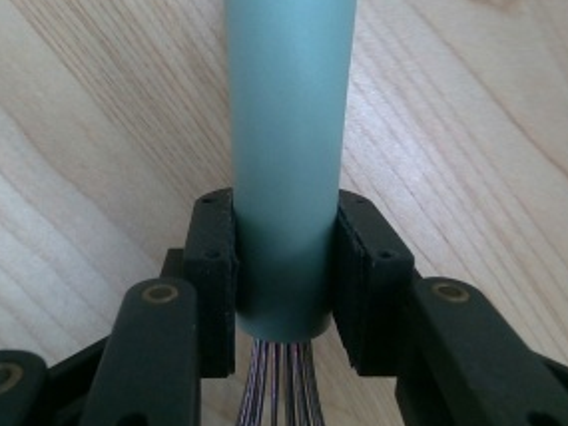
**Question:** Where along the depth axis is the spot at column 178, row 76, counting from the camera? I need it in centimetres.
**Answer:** 10.3 centimeters

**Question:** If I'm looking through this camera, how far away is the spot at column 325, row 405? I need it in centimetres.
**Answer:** 13.3 centimeters

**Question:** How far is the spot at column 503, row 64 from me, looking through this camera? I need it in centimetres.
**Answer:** 11.0 centimeters

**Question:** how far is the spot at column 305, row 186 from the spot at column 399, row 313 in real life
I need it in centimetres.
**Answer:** 2.8 centimeters

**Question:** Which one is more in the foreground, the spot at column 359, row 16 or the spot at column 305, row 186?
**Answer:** the spot at column 305, row 186

